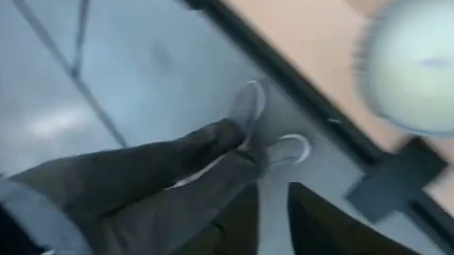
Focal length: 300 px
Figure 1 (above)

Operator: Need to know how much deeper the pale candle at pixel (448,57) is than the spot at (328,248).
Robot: 0.044 meters
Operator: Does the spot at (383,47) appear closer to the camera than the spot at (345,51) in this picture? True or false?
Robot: true
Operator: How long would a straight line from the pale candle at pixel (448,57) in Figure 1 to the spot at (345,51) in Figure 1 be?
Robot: 0.060 meters
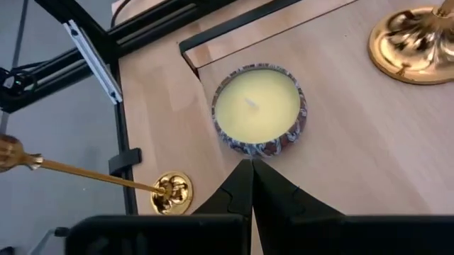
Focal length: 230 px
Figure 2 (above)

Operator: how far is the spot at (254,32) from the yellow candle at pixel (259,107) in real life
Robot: 0.097 meters
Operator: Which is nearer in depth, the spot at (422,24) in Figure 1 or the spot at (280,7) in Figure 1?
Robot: the spot at (422,24) in Figure 1
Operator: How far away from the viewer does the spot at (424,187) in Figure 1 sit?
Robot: 0.149 meters
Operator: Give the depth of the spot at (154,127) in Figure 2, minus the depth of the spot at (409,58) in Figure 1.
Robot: 0.266 meters
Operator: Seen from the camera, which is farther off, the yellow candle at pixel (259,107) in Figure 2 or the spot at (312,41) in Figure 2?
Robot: the spot at (312,41) in Figure 2
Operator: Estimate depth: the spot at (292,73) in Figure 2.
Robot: 0.183 meters
